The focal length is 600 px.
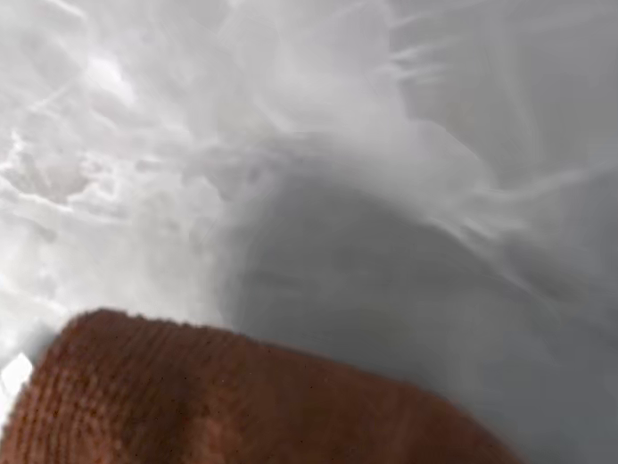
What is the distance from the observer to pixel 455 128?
3.68 inches

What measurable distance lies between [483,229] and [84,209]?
63mm

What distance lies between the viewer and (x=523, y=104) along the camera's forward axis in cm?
9.2

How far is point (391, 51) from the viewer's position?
9.4cm

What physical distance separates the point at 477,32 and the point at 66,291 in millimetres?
74

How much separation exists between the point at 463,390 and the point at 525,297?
1.5 centimetres

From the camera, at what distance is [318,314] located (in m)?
0.099

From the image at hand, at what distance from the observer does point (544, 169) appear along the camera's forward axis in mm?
92

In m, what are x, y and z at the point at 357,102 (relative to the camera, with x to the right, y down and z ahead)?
(0.005, -0.017, 0.095)

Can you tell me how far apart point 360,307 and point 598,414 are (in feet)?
0.107

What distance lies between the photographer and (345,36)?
9.5 centimetres

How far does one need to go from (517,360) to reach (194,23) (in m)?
0.066

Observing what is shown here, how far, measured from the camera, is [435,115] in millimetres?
94

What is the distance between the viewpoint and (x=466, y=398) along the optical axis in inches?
3.79

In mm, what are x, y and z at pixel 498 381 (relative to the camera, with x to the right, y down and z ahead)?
(25, 20, 95)

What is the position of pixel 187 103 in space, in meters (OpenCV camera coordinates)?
(-0.020, -0.019, 0.099)

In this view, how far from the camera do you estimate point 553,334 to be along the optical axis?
9.4 cm

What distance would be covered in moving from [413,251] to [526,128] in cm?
2.0
